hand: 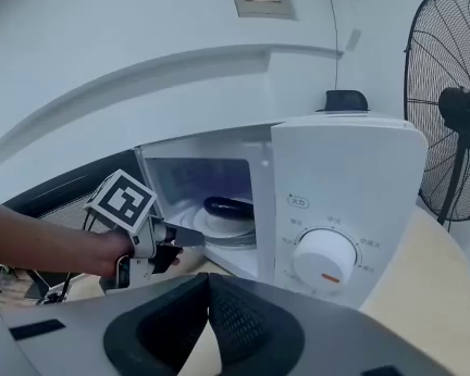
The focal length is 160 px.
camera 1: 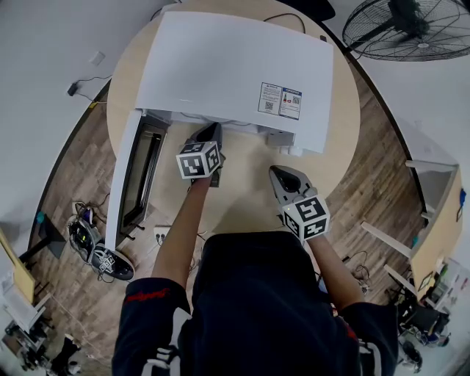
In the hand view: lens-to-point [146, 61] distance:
74.7 cm.
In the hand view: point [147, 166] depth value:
33.9 cm.
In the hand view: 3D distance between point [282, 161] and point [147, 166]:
33.1 cm.
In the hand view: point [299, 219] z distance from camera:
10.9 cm.
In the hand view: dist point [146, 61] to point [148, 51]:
6.3 cm.
